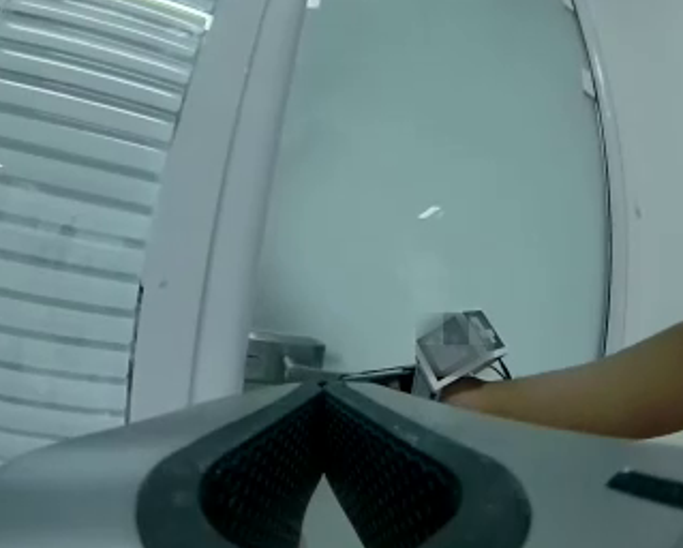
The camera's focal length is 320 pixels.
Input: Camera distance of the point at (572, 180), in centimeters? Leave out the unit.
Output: 64.5
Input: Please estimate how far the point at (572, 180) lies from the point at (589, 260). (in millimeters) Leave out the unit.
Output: 197
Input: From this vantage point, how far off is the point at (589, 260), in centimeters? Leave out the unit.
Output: 69.4
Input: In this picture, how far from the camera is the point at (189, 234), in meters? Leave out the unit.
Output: 0.184
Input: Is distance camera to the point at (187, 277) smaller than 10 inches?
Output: yep
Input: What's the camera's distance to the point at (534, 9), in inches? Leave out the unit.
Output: 24.5
